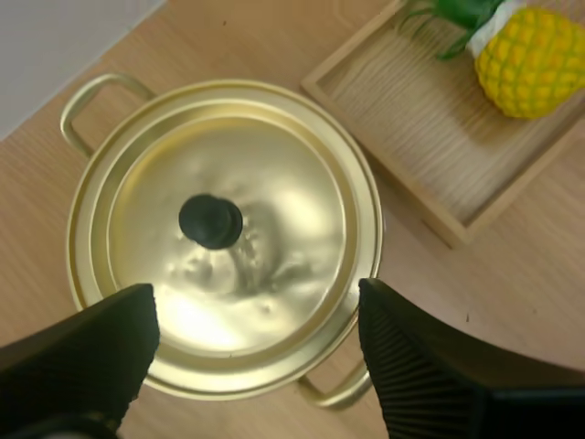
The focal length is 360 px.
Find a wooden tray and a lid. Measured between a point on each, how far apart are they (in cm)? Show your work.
Wooden tray: pixel (417, 110), depth ≈ 26.0 cm
Lid: pixel (244, 212), depth ≈ 18.9 cm
Gap across the image ≈ 13.9 cm
Depth gap = 26.0 - 18.9 = 7.1 cm
Distance = √(gap across the image² + depth gap²) = √(13.9² + 7.1²) = 15.6 cm
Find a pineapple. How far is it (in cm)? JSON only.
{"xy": [526, 49], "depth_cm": 20.7}
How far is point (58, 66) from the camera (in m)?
0.281
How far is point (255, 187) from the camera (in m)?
0.192
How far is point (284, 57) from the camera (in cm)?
28.2
